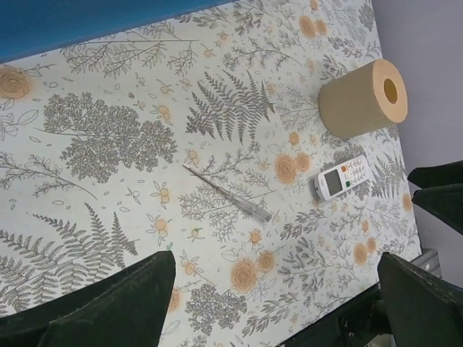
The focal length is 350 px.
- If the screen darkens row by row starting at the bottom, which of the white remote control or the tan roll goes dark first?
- The white remote control
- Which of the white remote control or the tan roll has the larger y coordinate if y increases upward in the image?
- The tan roll
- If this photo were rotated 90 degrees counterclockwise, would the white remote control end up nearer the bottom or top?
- Top
